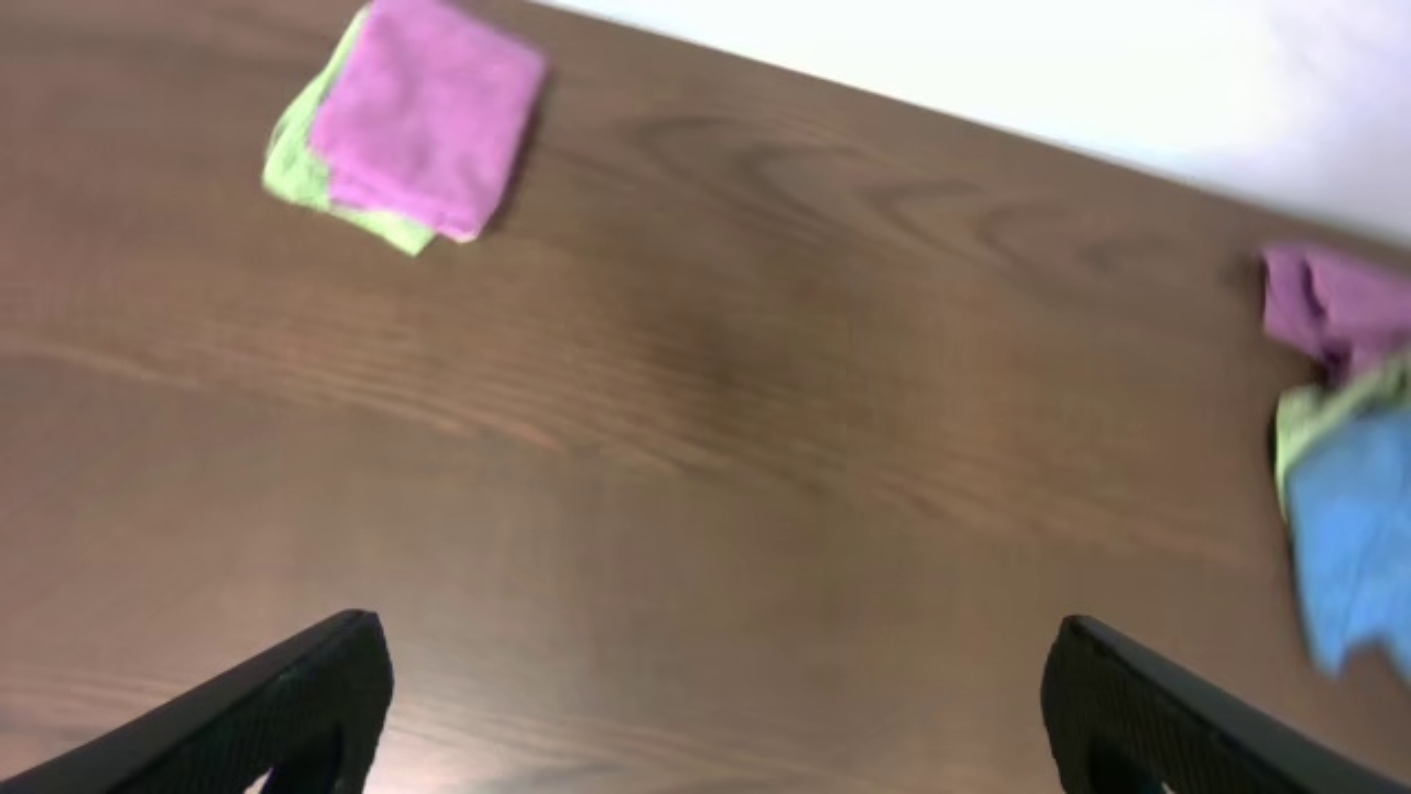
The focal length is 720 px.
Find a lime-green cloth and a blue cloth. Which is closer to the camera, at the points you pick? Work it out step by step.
Lime-green cloth: pixel (296, 168), depth ≈ 46.2 cm
Blue cloth: pixel (1350, 481), depth ≈ 54.3 cm
Depths: 46.2 < 54.3
Closer to the camera: lime-green cloth
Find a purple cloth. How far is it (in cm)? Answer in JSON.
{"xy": [424, 113], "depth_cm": 45.5}
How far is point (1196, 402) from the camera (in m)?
0.597
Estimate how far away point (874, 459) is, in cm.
51.7
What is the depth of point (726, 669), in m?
0.454
